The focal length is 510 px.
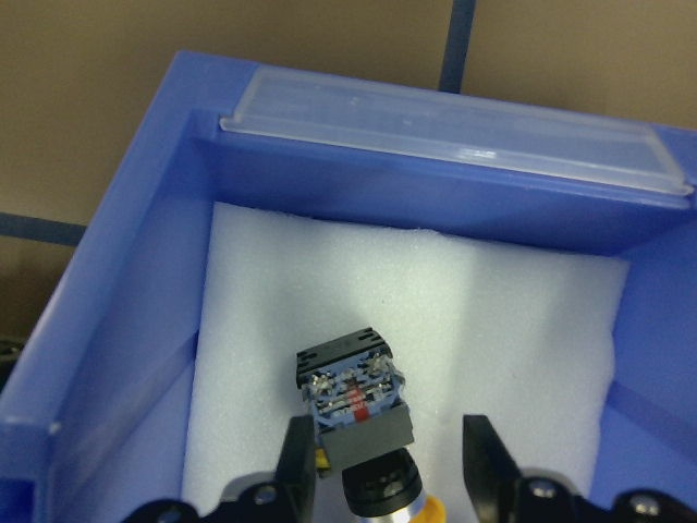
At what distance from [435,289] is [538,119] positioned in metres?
0.074

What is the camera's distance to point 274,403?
206 millimetres

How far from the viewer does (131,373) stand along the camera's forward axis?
5.23 inches

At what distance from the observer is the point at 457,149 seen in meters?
0.164

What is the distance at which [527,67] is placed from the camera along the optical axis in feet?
0.748

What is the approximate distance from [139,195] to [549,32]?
0.193 meters

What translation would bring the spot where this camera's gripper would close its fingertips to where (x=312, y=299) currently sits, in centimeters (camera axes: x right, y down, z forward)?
(-2.7, -4.3, 4.2)

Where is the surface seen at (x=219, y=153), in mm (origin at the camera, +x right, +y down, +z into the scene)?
(-42, -35, 164)

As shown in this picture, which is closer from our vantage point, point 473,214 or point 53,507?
point 53,507

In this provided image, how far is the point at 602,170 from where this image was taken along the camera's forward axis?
0.167m

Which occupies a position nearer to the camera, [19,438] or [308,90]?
[19,438]

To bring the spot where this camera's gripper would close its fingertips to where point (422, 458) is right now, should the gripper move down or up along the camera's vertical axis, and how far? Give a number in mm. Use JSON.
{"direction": "down", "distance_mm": 25}

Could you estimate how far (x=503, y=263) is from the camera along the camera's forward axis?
206mm

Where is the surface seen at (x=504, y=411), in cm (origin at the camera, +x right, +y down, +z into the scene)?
(6.5, 6.3, 21.3)

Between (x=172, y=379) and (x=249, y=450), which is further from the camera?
(x=249, y=450)

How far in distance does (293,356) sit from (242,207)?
6.3cm

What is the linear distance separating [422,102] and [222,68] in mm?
69

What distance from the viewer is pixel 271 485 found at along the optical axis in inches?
4.48

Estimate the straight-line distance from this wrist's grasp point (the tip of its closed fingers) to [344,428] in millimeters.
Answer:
22

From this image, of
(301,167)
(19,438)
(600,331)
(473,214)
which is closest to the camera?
(19,438)

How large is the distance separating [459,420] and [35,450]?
0.162 m

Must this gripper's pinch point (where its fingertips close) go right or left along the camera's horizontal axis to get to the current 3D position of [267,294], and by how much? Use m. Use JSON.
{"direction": "left", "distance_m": 0.045}

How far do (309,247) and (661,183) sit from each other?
4.95 inches

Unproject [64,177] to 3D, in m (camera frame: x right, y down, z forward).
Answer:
(-0.125, -0.037, 0.221)

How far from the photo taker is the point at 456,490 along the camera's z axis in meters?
0.216

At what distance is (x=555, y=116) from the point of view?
7.15 inches

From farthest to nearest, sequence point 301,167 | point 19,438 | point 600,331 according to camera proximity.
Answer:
point 600,331, point 301,167, point 19,438
